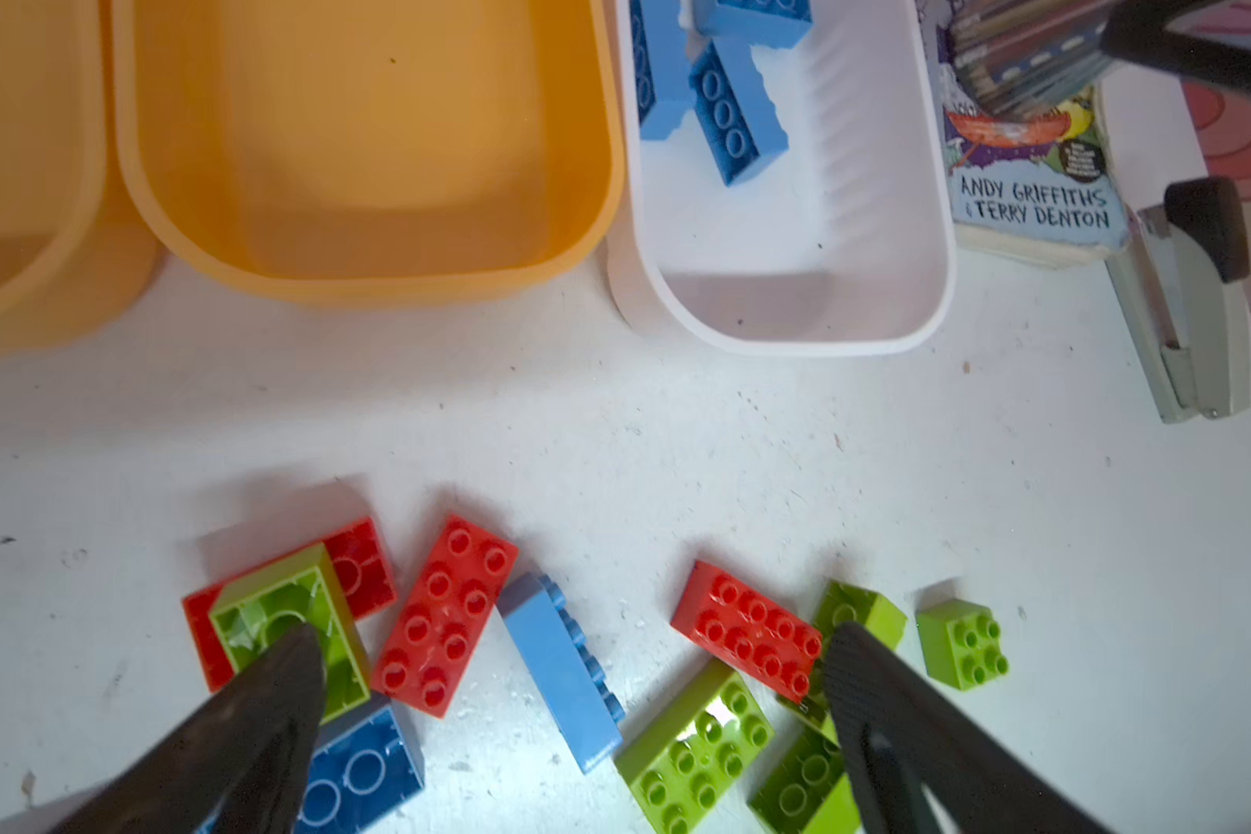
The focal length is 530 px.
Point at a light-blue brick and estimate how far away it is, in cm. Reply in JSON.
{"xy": [568, 675], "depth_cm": 20.2}
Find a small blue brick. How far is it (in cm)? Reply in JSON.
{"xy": [750, 2], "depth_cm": 29.4}
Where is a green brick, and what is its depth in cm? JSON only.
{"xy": [688, 757], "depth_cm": 22.0}
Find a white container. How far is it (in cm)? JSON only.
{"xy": [802, 262], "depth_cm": 29.9}
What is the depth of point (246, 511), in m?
0.206
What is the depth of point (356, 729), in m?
0.189
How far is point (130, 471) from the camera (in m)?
0.198
